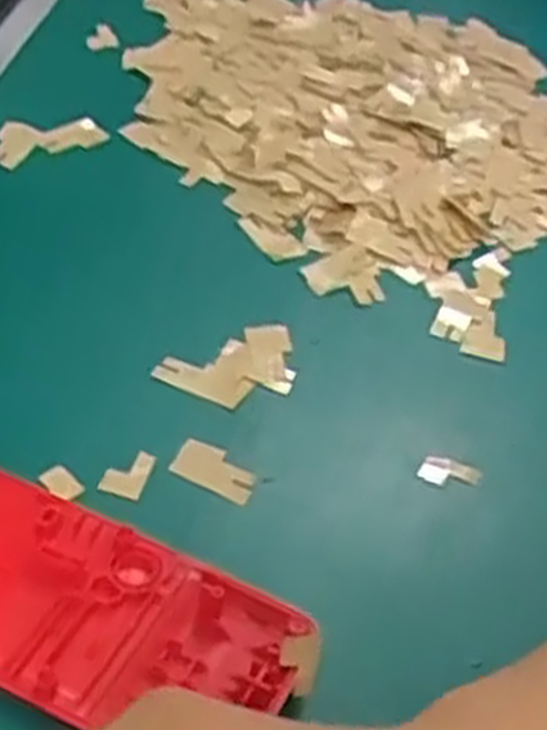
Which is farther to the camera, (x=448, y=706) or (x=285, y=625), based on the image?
(x=285, y=625)

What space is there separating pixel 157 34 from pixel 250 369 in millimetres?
224

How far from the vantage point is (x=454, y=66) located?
55.8cm

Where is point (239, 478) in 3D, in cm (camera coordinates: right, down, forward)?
(-1.1, 3.6, 36.9)

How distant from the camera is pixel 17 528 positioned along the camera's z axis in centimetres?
33.7

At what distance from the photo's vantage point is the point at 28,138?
1.593ft

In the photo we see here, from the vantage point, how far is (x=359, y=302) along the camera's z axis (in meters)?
0.443

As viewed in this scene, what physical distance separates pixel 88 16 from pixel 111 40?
0.015m

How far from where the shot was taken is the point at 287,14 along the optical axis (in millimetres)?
577

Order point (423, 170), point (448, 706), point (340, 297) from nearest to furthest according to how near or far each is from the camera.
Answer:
point (448, 706) → point (340, 297) → point (423, 170)

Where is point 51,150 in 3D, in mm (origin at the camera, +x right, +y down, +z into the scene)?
(-91, -87, 487)

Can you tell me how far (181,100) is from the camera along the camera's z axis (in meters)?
0.516

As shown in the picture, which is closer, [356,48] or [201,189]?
[201,189]

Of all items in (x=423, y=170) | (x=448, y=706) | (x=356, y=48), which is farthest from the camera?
(x=356, y=48)

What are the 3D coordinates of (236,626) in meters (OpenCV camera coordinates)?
(-0.010, 0.074, 0.327)

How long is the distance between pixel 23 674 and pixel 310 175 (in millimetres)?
253

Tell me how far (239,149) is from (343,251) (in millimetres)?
69

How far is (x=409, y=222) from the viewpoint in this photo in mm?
470

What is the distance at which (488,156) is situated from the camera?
516 mm

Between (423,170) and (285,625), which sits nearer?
(285,625)

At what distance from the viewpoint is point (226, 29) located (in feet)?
1.841

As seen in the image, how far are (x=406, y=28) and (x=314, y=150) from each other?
0.120 meters

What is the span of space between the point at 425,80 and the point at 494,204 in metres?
0.085
